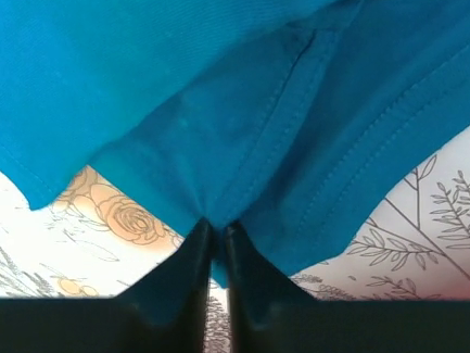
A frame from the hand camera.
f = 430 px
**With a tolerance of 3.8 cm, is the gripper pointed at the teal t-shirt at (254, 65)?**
nope

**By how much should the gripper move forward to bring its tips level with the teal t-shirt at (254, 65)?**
approximately 2.2 cm

